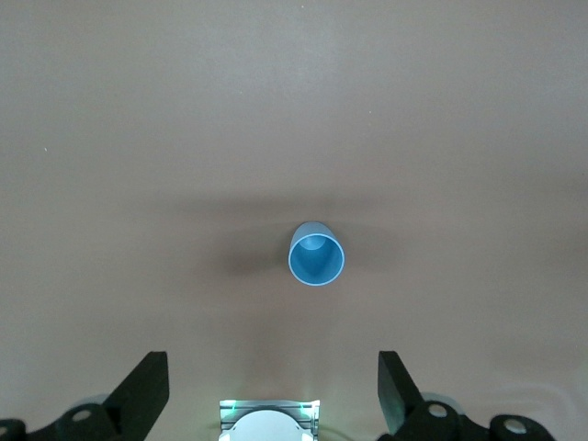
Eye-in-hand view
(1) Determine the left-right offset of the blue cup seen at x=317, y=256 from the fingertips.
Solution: Relative to the jaws, the side-to-side position of the blue cup seen at x=317, y=256 is 4.3 cm right.
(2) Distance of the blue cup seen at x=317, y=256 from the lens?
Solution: In camera coordinates, the blue cup seen at x=317, y=256 has a depth of 58.1 cm.
